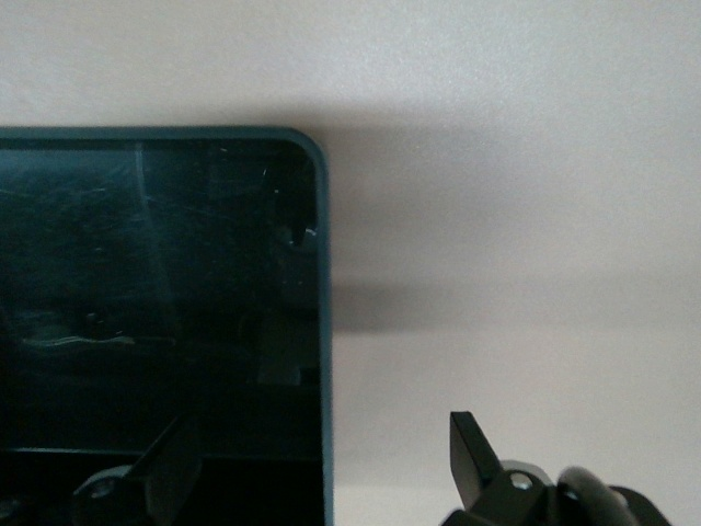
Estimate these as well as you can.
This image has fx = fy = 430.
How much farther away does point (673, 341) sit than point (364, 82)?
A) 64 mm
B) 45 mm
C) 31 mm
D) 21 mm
B
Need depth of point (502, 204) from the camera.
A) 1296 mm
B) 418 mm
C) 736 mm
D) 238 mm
D
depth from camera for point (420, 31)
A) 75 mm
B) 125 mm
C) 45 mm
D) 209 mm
D
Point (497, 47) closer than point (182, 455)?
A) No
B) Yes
A
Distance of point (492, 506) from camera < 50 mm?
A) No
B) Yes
A
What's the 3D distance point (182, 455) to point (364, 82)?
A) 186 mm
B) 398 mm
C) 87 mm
A
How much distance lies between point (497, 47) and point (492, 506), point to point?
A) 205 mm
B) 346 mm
A
